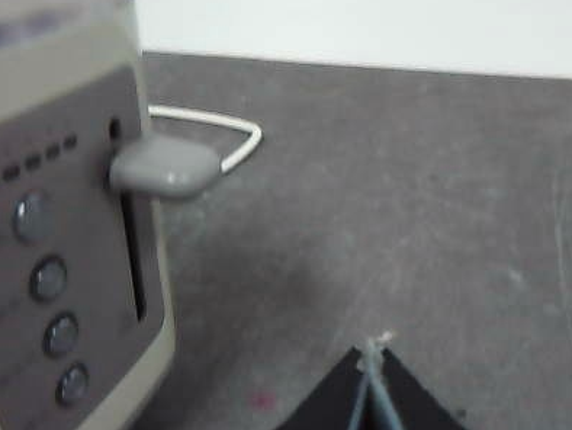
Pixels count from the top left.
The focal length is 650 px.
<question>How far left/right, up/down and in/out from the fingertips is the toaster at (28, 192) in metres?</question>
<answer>0.09m left, 0.02m up and 0.05m forward to get there.</answer>
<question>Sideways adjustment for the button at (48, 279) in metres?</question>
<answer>About 0.09m left.</answer>
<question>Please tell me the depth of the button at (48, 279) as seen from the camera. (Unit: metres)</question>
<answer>0.19m or so.</answer>
